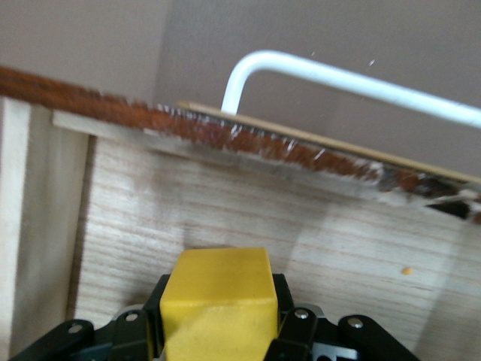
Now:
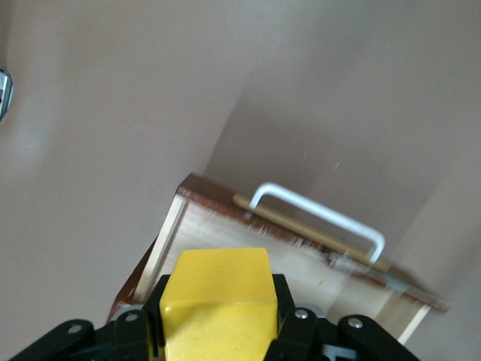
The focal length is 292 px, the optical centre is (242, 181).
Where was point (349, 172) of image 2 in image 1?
[396, 69]
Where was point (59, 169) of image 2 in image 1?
out of view
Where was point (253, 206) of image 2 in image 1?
[230, 113]
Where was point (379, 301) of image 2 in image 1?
out of view
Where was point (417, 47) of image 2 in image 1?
out of view
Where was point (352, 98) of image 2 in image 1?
out of view
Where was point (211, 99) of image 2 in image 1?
out of view
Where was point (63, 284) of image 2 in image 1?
out of view
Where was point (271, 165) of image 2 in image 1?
[260, 83]
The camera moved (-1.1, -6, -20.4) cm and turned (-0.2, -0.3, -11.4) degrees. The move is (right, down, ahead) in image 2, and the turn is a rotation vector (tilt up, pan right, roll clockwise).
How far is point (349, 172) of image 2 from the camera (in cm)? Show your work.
Same point in image 1: (396, 69)
Lens distortion: small
With the camera's turn undone = (396, 69) rotated by (0.2, 0.3, 11.4) degrees = (417, 100)
Parallax in y = 100 - 172 = -72 px
Pixels from centre = 100 - 181 = -81 px
Depth = (focal length * move down - pixels from centre * move ahead) / parallax = (292 * (-6) - (-81) * (-20.4)) / (-72) = (-1752 - 1652.4) / (-72) = -3404.4 / (-72) = 47.3 cm
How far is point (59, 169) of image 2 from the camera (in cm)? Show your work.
Same point in image 1: out of view, so can't triangulate
Estimated depth: about 48.6 cm
